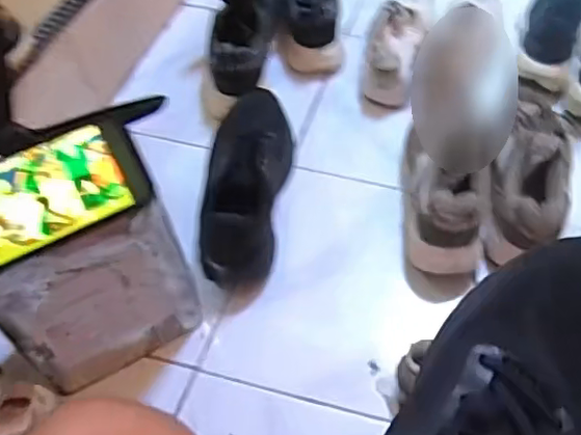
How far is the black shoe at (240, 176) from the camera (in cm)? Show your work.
Edges: (266, 88), (225, 288)
Actual size across the line of sight: about 25.6 cm
Size in the image = sqrt((266 - 225)^2 + (288 - 88)^2) = 204 px
Focal length: about 630 px
Depth = focal length * actual size / size in the image = 630 * 25.6 / 204 = 79.1 cm
